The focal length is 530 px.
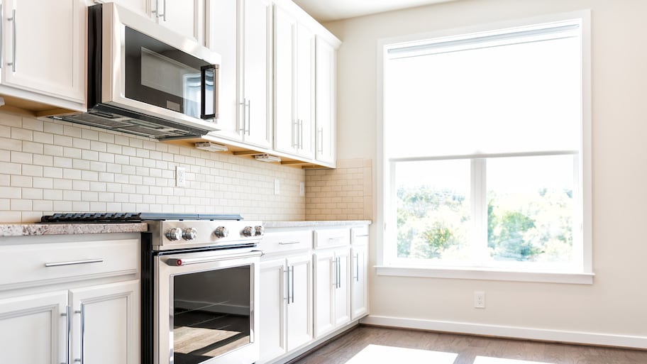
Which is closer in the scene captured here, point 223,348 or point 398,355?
point 223,348

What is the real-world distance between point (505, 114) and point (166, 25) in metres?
2.69

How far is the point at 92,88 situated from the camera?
6.91ft

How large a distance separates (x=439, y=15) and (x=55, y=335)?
12.0 ft

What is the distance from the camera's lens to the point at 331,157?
4461mm

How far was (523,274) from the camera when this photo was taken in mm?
3895

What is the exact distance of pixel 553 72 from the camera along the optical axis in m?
3.98

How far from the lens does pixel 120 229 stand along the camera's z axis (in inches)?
72.8

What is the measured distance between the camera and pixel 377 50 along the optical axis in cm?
445

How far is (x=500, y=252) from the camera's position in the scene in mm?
4090

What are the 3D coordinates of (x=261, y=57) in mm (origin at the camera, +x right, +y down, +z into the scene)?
(-391, -782, 3346)

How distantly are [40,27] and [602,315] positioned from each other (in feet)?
12.4

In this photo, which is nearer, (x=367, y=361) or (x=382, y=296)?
(x=367, y=361)

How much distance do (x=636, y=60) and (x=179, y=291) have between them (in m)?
3.43

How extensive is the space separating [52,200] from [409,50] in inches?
121

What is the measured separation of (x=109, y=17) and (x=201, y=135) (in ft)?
2.65

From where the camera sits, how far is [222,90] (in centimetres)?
291

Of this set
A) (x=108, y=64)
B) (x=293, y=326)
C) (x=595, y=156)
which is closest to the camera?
(x=108, y=64)

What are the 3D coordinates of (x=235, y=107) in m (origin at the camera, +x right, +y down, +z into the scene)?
(-0.51, -0.43, 3.04)

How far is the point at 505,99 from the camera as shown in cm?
410

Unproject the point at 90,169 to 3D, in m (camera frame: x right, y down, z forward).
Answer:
(-1.08, -0.06, 2.46)

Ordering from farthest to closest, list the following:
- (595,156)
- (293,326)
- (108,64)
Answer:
(595,156)
(293,326)
(108,64)
